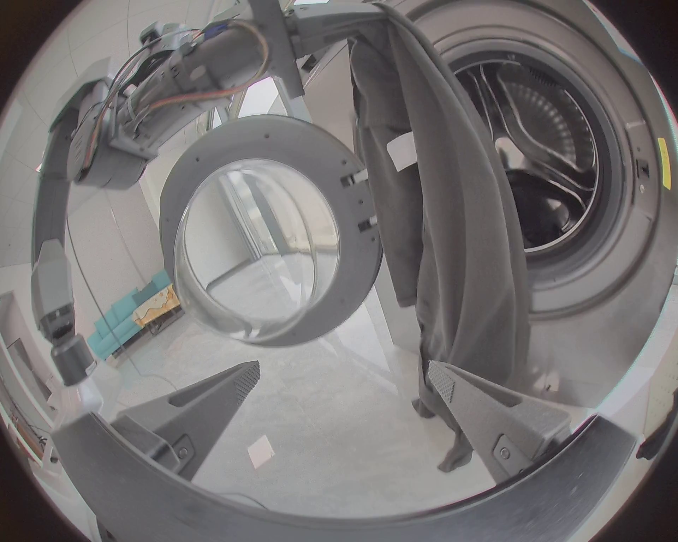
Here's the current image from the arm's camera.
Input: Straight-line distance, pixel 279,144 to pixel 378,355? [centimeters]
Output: My estimate is 59.6 cm.
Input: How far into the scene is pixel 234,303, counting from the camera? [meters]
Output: 0.336 m, roughly.
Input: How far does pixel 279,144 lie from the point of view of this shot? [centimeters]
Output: Pixel 279,144 sits about 23.5 cm away.
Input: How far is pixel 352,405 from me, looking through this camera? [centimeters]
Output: Its depth is about 42.9 cm.
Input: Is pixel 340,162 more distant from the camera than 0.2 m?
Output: yep
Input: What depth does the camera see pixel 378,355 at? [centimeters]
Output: Somewhere near 54.6 cm.
